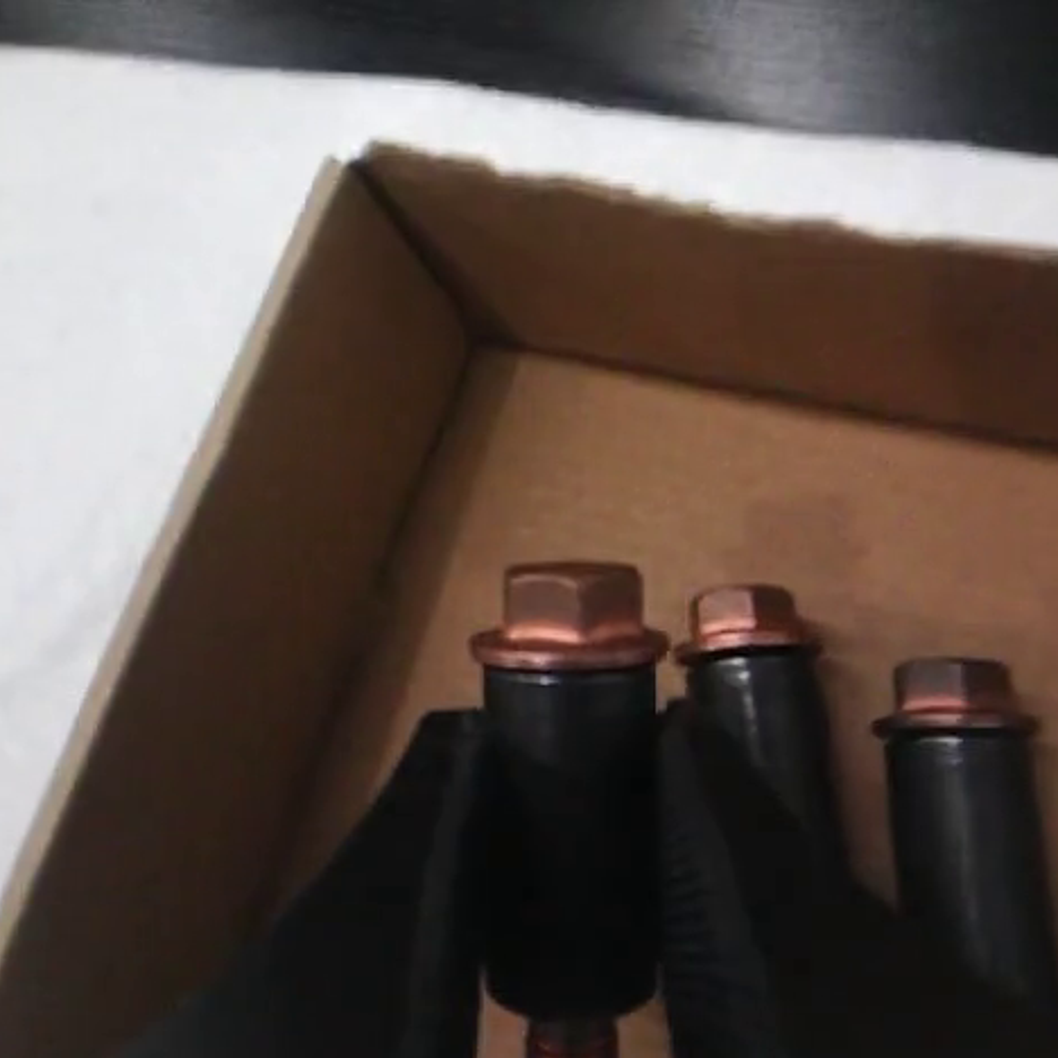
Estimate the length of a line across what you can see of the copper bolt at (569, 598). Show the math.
Real size ≈ 1.1 cm
Endpoints: (569, 561), (569, 668)
Size in pixels = 668 - 561 = 107 px
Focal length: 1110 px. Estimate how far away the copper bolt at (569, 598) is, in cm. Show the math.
Depth = focal length * real size / size in pixels = 1110 * 1.1 / 107 = 11.4 cm
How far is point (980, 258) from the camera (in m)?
0.135
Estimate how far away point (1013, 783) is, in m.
0.151
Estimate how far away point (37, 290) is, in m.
0.240
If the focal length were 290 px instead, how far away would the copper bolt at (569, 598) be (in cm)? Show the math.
Depth = focal length * real size / size in pixels = 290 * 1.1 / 107 = 3.0 cm
